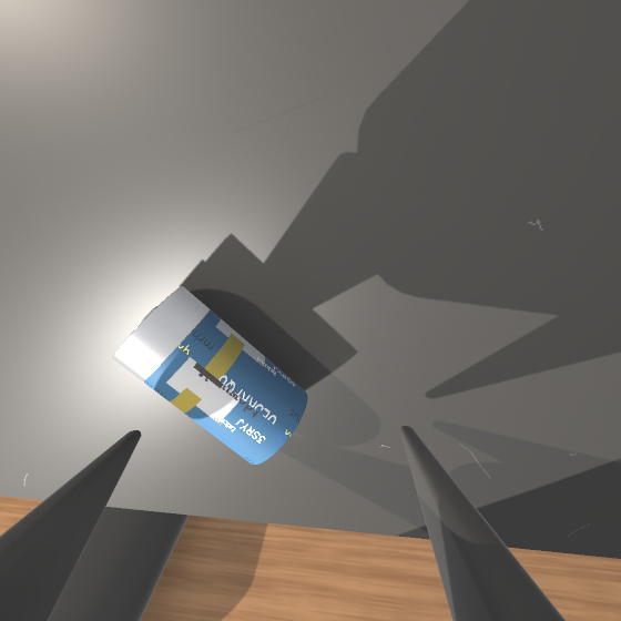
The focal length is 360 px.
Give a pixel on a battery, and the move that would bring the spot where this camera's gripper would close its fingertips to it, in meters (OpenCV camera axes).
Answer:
[214, 376], offset (-0.015, -0.025, -0.021)

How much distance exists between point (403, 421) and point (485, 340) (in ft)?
0.157

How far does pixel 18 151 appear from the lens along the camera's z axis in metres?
0.122

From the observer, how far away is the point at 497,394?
13.8cm

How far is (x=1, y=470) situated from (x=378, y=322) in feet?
0.763

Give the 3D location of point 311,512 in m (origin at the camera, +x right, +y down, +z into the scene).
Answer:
(0.000, 0.103, 0.185)

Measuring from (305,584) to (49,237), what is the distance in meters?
0.394

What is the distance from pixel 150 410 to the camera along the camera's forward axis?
0.552 feet

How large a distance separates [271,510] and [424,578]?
278 millimetres

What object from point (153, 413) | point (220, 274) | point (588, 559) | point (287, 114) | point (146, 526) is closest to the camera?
point (287, 114)

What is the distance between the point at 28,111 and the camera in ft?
0.378

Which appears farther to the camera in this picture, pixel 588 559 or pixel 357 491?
pixel 588 559

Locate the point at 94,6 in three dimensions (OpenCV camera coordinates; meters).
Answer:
(-0.060, -0.084, 0.100)

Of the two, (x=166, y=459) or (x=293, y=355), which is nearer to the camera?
(x=293, y=355)

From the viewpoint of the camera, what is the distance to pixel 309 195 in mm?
115

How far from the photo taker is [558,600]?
0.342 m

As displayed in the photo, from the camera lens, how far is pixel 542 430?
0.142 metres

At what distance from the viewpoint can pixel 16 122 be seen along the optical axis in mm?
117
